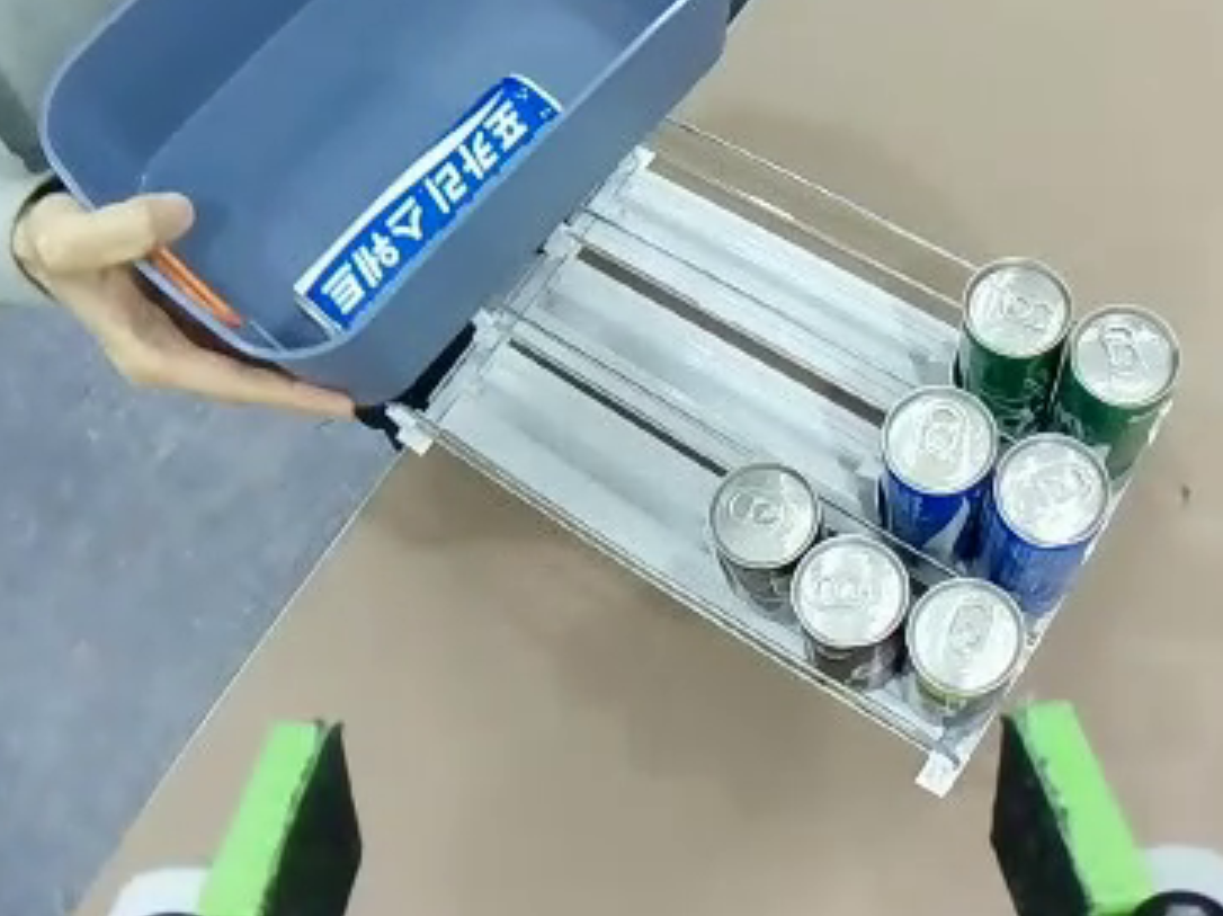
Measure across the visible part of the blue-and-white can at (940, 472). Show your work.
True span ≈ 4.8 cm
Endpoints: (882, 455), (985, 486)
Apparent span = √((985 − 882)² + (486 − 455)²) = 108 px
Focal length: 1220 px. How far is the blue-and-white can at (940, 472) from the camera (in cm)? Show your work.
Depth = focal length × true span / apparent span = 1220 × 4.8 / 108 = 54.2 cm
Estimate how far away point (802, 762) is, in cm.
61.3
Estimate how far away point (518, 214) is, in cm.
50.3
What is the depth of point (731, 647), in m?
0.646
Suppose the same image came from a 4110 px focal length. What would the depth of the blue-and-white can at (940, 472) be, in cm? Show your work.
Depth = focal length × true span / apparent span = 4110 × 4.8 / 108 = 182.7 cm
